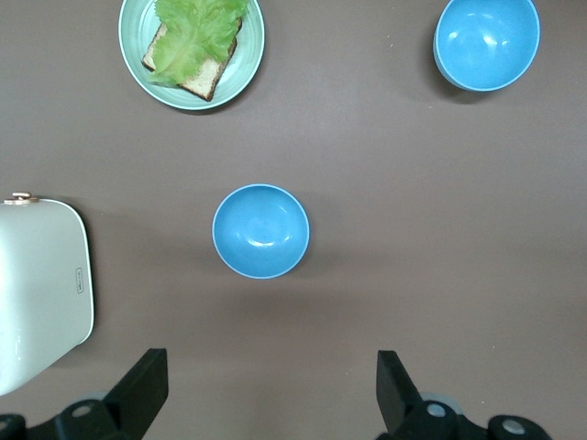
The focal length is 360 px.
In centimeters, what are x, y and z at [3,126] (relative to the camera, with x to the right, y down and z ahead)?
(-43.3, -14.3, 52.1)

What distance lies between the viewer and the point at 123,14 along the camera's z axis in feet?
1.562

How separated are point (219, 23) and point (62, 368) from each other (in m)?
0.593

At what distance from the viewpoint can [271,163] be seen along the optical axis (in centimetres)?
52.9

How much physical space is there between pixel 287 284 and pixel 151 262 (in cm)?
21.5

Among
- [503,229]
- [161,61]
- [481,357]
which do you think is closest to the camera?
[161,61]

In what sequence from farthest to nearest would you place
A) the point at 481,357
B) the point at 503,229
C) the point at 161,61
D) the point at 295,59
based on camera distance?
the point at 481,357 → the point at 503,229 → the point at 295,59 → the point at 161,61

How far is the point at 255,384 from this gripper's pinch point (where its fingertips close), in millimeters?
475

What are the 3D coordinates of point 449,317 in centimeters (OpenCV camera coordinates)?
(24.6, 15.0, 56.7)

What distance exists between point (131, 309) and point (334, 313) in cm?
32.5

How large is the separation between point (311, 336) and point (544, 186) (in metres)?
0.426

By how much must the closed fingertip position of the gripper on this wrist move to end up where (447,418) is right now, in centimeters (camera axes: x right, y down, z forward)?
(5.3, -0.7, -6.4)

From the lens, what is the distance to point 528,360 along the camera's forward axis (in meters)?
0.579

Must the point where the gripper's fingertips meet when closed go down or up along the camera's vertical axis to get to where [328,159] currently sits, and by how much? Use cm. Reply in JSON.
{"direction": "up", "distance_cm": 15.7}

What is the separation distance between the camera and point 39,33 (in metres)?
0.500

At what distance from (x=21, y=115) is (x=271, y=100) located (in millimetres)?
369

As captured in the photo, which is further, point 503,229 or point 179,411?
point 179,411

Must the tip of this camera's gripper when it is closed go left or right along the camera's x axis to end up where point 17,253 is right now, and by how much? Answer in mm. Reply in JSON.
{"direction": "left", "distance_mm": 310}

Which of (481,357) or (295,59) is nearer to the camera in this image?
(295,59)

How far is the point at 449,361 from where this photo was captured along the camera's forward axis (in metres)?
0.580

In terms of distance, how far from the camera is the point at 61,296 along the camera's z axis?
0.479m

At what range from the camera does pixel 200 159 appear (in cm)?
52.8

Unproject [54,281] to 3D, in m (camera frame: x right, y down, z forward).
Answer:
(-0.318, 0.076, 0.464)

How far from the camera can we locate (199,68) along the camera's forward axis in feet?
1.600

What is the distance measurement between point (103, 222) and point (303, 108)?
35.0 centimetres

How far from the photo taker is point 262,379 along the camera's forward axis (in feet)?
1.925

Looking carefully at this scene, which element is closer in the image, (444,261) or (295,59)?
(295,59)
